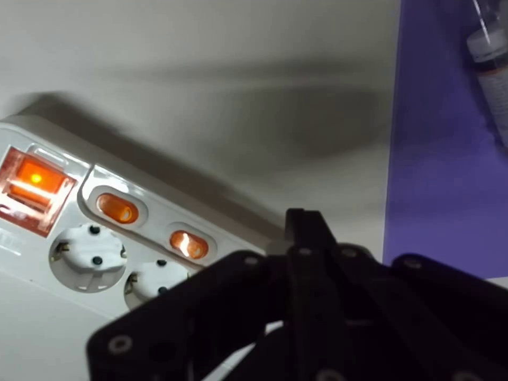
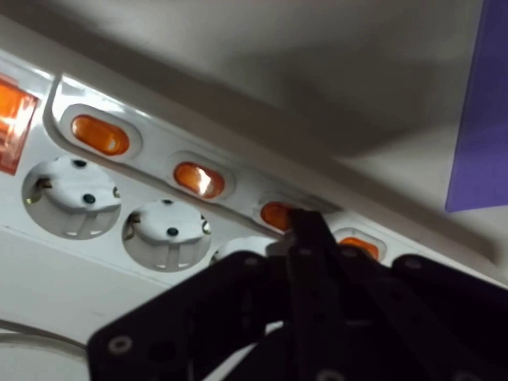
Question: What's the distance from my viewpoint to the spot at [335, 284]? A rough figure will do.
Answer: 10 cm

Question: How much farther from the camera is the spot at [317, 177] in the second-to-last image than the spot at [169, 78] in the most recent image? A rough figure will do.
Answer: 8 cm

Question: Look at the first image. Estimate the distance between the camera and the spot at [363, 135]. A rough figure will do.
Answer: 25 cm

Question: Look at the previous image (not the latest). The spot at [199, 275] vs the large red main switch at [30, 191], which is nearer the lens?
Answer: The spot at [199, 275]

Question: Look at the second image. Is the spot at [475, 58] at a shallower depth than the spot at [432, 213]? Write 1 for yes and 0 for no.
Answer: 1

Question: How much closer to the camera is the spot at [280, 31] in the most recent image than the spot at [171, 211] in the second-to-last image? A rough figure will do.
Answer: 3 cm

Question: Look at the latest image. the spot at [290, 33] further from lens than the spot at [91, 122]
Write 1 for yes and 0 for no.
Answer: 1

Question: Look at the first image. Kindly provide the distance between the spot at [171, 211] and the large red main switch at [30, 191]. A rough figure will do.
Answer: 7 cm

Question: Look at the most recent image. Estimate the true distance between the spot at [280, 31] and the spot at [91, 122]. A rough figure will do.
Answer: 9 cm

